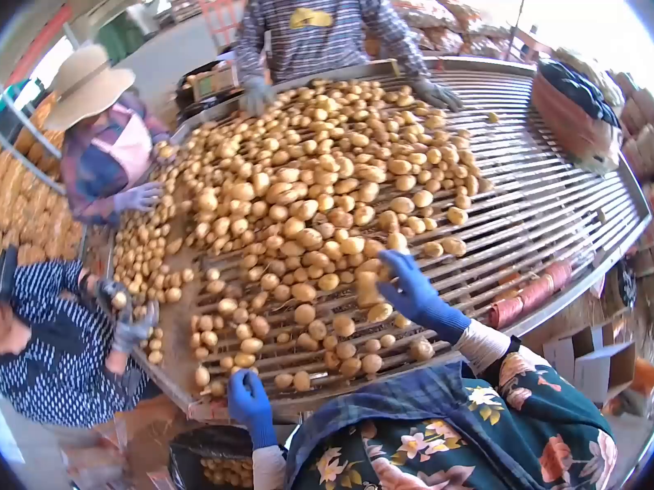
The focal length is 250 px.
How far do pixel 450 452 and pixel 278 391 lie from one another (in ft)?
1.330

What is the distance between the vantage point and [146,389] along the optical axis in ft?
1.772

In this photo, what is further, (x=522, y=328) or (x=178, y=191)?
(x=178, y=191)

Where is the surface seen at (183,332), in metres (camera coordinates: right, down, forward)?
(-0.374, 0.226, 0.548)

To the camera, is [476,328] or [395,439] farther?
[476,328]

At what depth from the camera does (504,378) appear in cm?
21.9

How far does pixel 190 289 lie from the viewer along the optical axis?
0.570 m

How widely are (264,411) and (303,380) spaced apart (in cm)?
10.3

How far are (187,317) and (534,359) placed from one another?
0.732m

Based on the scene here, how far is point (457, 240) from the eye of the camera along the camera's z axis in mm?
500

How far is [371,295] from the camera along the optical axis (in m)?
0.473

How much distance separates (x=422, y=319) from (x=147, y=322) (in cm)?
55.2

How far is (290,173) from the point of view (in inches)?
22.68

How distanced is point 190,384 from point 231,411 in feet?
0.622

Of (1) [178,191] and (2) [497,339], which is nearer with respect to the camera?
(2) [497,339]

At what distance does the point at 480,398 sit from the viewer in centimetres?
18.1

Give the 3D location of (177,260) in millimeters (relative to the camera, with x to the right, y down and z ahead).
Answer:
(-420, 42, 613)

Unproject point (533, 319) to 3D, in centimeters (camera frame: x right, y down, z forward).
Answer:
(43.7, 15.4, 38.0)

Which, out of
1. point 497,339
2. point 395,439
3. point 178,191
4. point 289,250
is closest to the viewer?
point 395,439

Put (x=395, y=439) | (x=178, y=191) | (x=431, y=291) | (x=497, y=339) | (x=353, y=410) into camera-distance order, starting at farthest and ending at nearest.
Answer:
(x=178, y=191) → (x=431, y=291) → (x=497, y=339) → (x=353, y=410) → (x=395, y=439)

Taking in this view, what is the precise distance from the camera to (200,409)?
0.429m

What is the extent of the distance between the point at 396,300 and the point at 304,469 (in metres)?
0.290

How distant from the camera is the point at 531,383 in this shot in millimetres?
165
